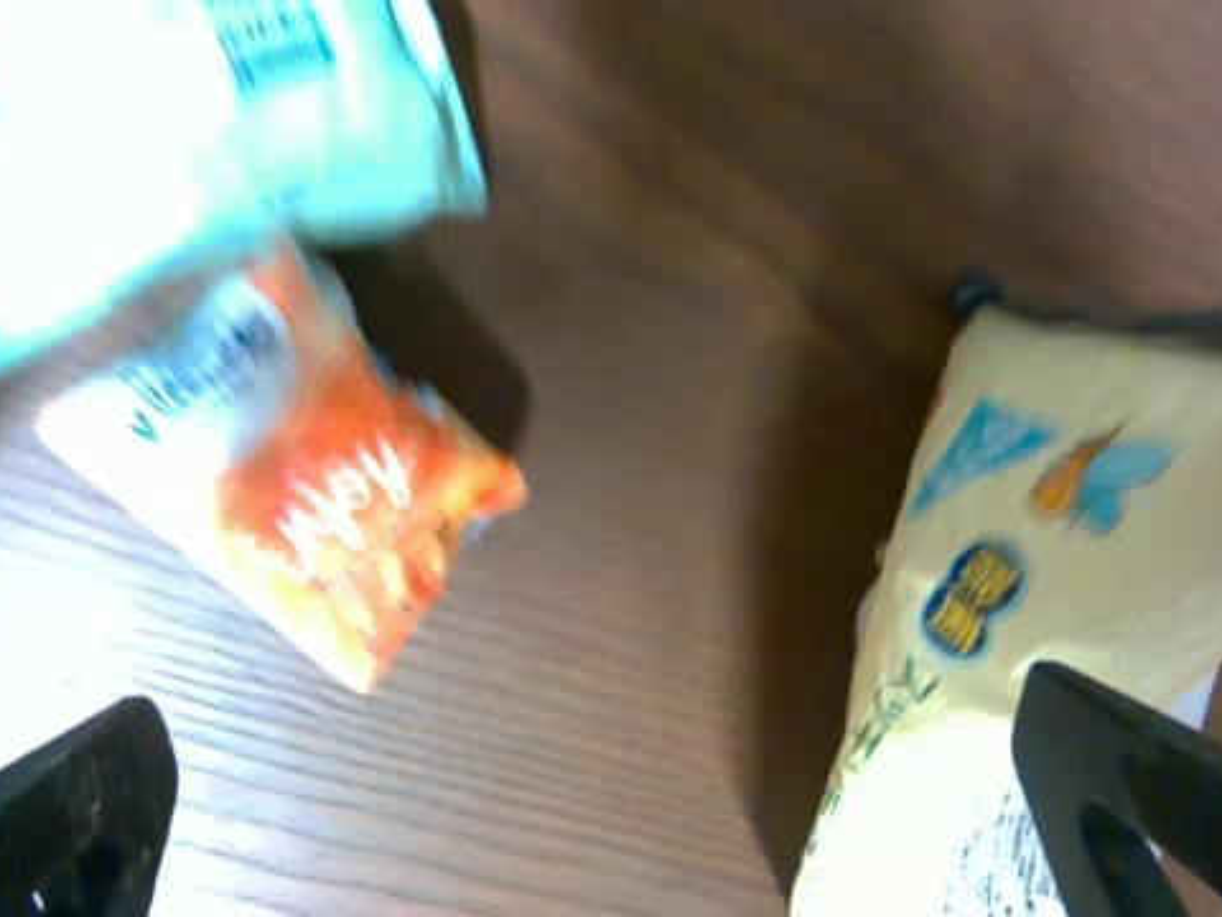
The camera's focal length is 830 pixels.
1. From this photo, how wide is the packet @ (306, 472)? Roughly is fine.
47 mm
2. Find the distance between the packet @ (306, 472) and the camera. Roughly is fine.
138 mm
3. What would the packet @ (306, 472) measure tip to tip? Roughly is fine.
81 mm
